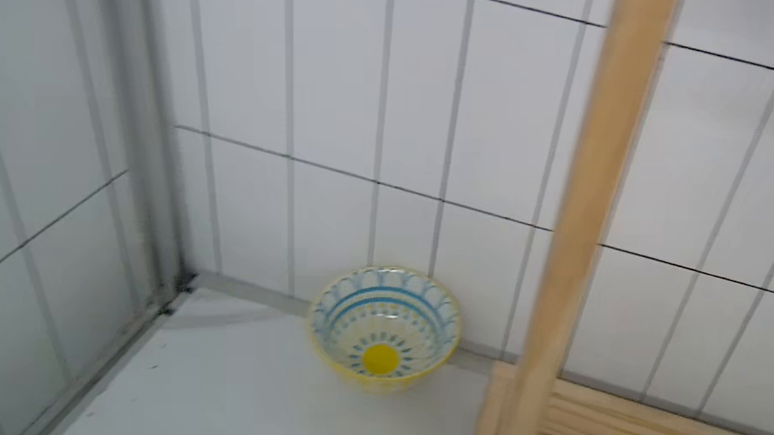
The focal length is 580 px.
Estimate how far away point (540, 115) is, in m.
0.387
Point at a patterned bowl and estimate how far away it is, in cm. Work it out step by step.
Pixel: (386, 326)
Edges: (338, 278), (432, 371)
Apparent size = sqrt((432 - 338)^2 + (371 - 278)^2) = 132 px
True size: about 10.7 cm
Distance = focal length * true size / apparent size = 580 * 10.7 / 132 = 47.0 cm
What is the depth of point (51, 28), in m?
0.394
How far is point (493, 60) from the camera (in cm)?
37.5
